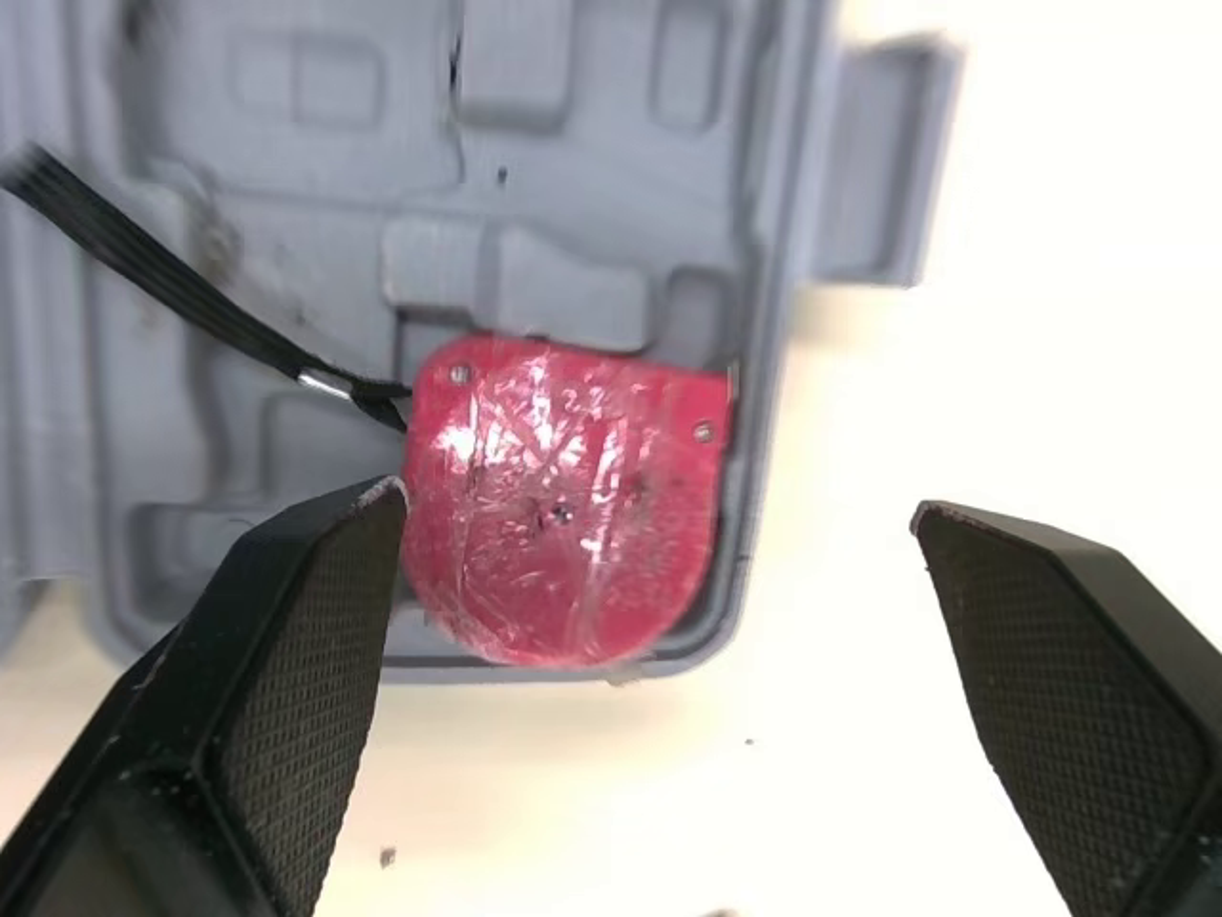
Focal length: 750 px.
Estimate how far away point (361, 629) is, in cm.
8.4
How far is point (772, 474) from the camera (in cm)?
16.4
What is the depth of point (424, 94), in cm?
12.9
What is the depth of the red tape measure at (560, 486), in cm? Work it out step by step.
Actual size ≈ 5.8 cm
Edges: (537, 667), (579, 349)
Size in the image = sqrt((579 - 537)^2 + (667 - 349)^2) = 321 px
Distance = focal length * actual size / size in the image = 750 * 5.8 / 321 = 13.6 cm
